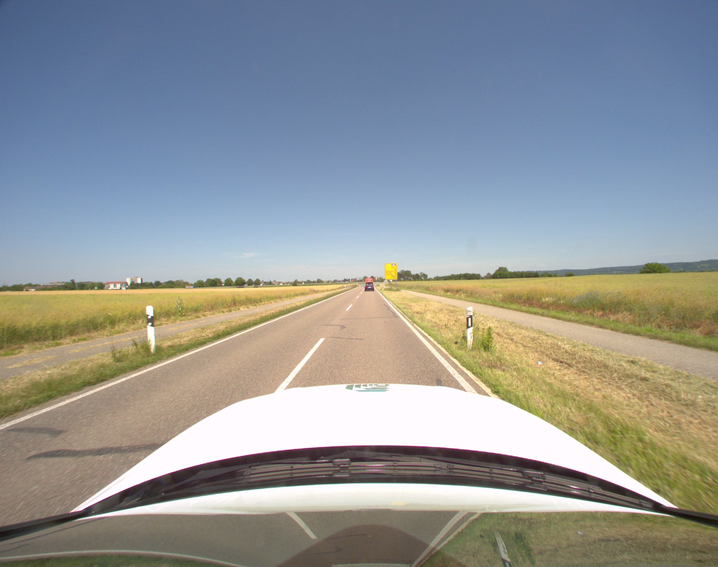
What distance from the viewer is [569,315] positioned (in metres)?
12.2

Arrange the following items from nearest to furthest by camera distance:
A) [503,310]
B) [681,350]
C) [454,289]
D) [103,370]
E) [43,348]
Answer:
[103,370]
[681,350]
[43,348]
[503,310]
[454,289]

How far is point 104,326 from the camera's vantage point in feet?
40.3

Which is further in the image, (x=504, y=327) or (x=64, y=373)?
(x=504, y=327)

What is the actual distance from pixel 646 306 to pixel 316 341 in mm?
11800

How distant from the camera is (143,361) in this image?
559cm

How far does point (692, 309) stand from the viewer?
28.1 feet

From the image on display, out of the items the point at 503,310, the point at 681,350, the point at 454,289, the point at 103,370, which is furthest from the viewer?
the point at 454,289

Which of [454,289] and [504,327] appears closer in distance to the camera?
[504,327]

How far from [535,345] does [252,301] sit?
2530 centimetres

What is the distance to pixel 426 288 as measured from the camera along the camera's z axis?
49664 mm

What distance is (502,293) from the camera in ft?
70.2

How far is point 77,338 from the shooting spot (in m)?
10.1

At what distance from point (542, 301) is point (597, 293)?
2961 millimetres

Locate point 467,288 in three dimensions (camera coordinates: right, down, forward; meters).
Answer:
(11.42, 0.75, 29.73)

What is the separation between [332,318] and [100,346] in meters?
7.73

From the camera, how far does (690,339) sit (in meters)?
7.11

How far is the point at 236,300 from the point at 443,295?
22.2 m

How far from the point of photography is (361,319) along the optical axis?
11313 millimetres

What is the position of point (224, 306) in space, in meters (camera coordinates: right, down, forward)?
(-11.08, 1.94, 21.33)

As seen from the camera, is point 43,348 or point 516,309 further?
point 516,309

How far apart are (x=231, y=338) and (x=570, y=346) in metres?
9.17

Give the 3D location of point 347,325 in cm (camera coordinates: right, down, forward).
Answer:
(-61, 157, 967)
